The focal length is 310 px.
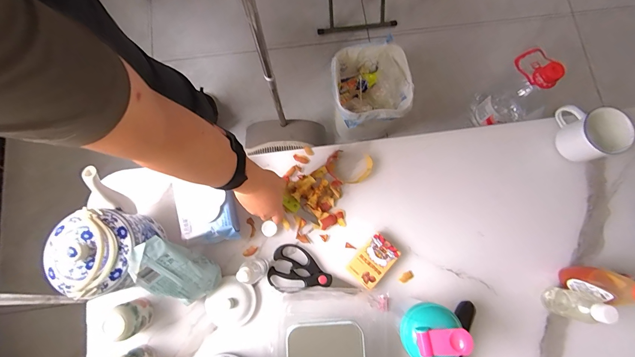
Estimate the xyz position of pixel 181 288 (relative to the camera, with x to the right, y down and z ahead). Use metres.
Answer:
(-0.231, 0.188, 0.539)

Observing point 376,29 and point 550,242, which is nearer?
point 550,242

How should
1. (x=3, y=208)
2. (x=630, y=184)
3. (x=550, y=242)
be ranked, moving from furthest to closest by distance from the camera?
1. (x=3, y=208)
2. (x=630, y=184)
3. (x=550, y=242)

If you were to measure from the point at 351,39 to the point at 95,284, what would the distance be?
1079mm

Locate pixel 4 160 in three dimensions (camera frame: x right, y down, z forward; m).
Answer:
(-1.044, -0.059, 1.065)

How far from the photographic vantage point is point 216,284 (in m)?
0.60

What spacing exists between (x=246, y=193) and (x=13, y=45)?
1.215ft

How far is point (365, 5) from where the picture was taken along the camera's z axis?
118.7cm

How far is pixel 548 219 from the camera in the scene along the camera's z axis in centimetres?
66.1

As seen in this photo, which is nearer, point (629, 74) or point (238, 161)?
point (238, 161)

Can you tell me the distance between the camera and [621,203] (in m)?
0.81

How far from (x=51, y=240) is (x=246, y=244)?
0.31m

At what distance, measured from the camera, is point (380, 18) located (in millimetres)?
1164

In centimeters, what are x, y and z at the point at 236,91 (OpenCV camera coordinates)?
(-30.9, -33.1, 120.3)

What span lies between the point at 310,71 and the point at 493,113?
62.4 centimetres

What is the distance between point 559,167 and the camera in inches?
26.51

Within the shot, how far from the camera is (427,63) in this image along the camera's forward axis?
3.889 feet

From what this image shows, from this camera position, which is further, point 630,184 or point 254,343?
point 630,184

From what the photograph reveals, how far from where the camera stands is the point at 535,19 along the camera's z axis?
44.33 inches

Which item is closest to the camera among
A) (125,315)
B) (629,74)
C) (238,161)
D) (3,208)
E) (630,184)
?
(238,161)

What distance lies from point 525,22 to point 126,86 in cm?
134.6

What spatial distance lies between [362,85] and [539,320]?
72.6 cm

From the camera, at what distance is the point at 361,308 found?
23.84 inches
